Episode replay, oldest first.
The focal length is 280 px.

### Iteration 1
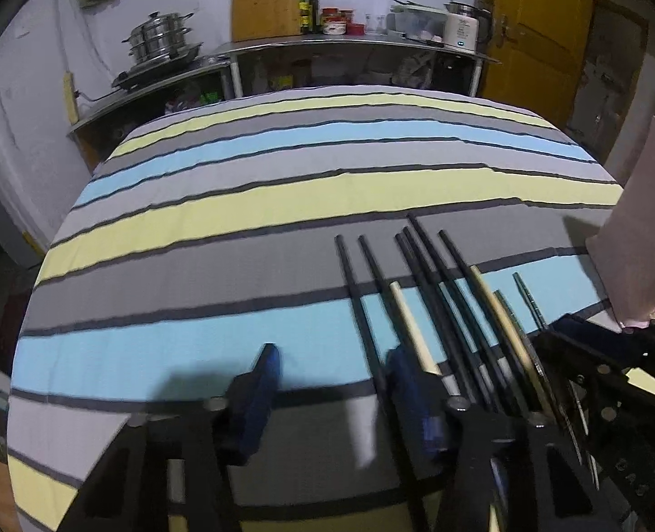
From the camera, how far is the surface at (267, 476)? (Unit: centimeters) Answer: Around 8.9 cm.
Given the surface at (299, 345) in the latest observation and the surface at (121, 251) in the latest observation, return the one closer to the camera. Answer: The surface at (299, 345) in the latest observation is closer to the camera.

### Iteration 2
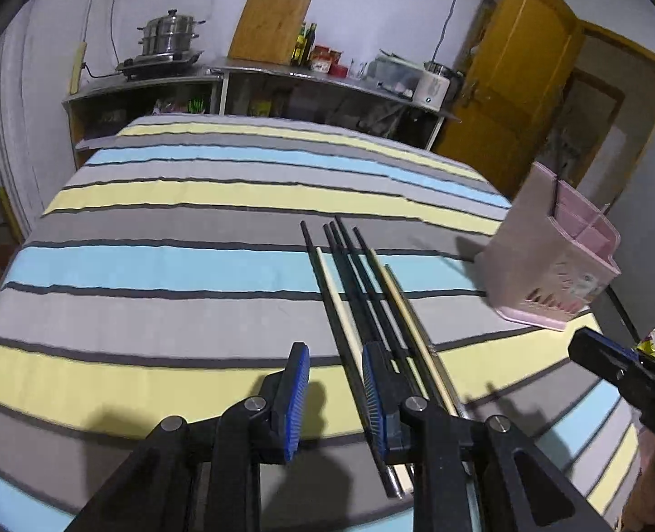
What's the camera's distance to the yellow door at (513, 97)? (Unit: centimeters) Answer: 115.0 cm.

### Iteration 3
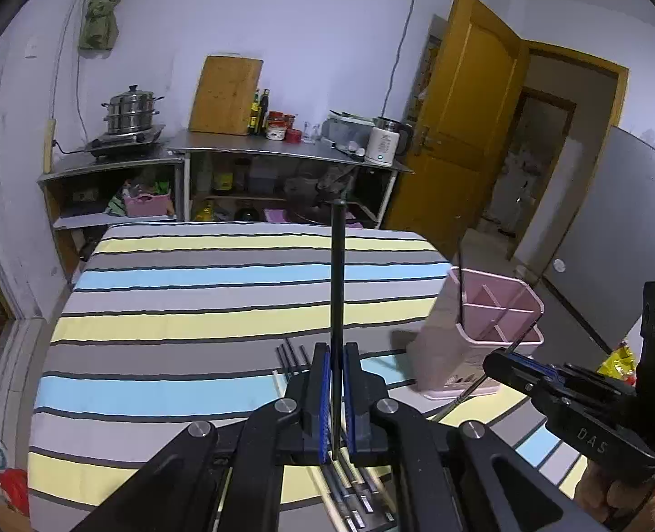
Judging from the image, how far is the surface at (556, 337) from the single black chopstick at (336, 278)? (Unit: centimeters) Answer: ~126.6 cm

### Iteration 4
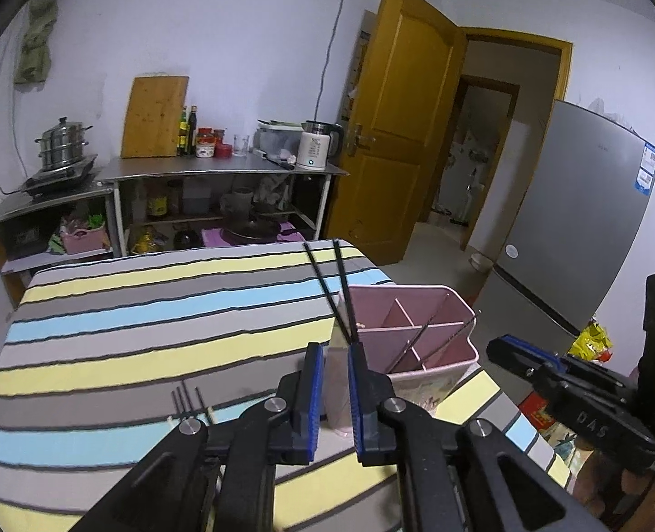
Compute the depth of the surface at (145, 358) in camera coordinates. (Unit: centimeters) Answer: The depth is 29.0 cm.
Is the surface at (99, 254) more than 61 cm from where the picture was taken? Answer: Yep.
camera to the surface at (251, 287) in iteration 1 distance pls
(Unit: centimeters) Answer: About 14.6 cm.
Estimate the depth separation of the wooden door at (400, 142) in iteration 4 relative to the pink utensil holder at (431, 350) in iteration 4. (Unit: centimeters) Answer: by 128.5 cm
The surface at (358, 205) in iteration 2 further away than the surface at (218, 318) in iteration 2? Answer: Yep.
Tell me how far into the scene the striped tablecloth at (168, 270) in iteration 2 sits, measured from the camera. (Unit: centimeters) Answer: Roughly 18.7 cm.
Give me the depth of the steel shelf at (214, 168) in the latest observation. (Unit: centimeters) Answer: It's about 106.3 cm away.
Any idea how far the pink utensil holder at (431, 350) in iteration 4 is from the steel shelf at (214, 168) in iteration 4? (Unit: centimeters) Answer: About 110.3 cm.
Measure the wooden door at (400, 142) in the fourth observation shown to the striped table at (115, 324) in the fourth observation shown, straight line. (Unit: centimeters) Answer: Around 170.3 cm.
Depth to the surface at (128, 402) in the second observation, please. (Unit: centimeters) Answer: Roughly 11.5 cm from the viewpoint.
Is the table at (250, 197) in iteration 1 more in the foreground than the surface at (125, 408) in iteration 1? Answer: Nope.
